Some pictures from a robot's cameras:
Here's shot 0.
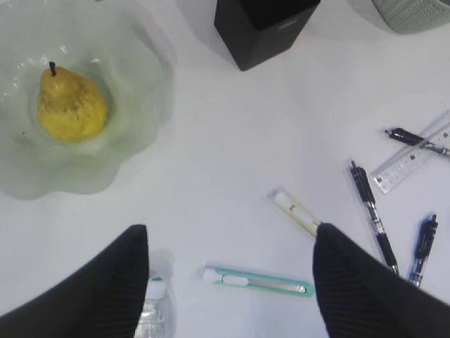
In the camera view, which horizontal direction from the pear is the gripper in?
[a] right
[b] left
[a]
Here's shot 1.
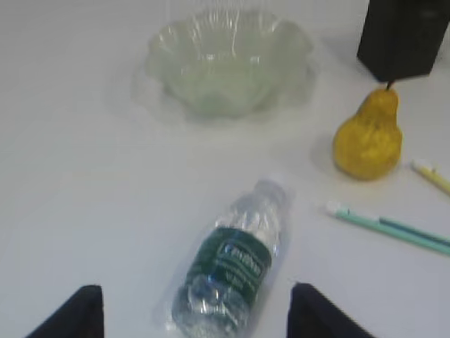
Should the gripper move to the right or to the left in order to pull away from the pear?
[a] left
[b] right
[a]
